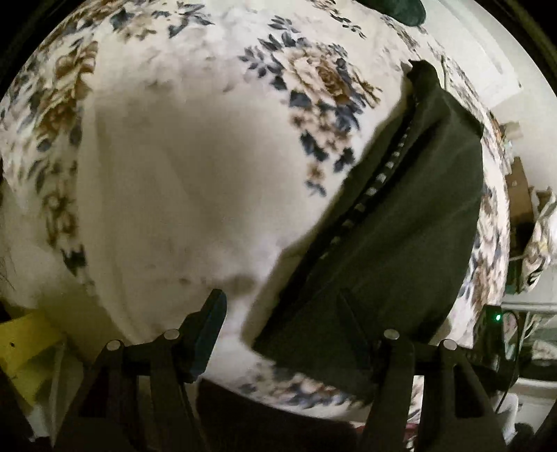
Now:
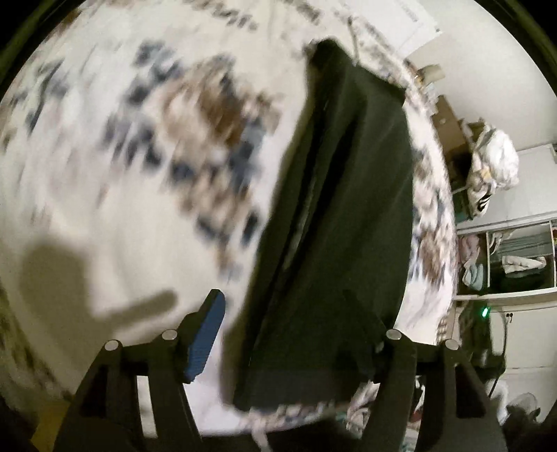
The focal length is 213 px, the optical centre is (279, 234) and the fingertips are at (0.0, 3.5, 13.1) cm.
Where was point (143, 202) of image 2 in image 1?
[264, 104]
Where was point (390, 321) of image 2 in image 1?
[430, 328]
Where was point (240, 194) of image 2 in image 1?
[341, 133]
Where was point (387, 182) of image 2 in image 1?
[459, 190]
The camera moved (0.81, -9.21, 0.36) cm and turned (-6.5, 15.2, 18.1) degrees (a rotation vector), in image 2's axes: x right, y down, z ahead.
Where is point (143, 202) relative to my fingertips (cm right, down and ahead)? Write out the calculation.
In image 1: (264, 104)
Lens distortion: too large to triangulate
Estimated depth ≈ 13.1 cm
Right of the camera ≈ -9.9 cm
Down from the camera ≈ -2.3 cm
Offset = (right, down, depth) − fingertips = (-9.9, -2.3, 13.1) − (0.0, 3.5, 13.1) = (-9.9, -5.8, 0.0) cm
Would the fingertips close on that exact spot? no
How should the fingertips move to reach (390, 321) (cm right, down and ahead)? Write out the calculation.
In image 1: (430, 328)
Lens distortion: too large to triangulate
Estimated depth ≈ 25.3 cm
Right of the camera ≈ 15.7 cm
Down from the camera ≈ 12.4 cm
Offset = (right, down, depth) − fingertips = (15.7, 12.4, 25.3) − (0.0, 3.5, 13.1) = (15.7, 8.9, 12.2) cm
Would the fingertips close on that exact spot? no
